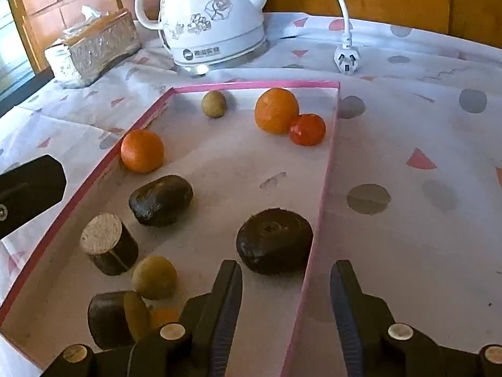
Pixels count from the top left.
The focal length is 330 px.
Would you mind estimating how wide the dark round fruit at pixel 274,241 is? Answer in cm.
4.2 centimeters
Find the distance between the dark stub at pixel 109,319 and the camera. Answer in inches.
5.5 inches
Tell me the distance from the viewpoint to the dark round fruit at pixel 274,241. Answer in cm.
17.5 centimeters
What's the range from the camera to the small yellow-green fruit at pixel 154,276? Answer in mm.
169 millimeters
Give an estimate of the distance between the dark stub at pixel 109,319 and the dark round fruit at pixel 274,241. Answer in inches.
3.9 inches
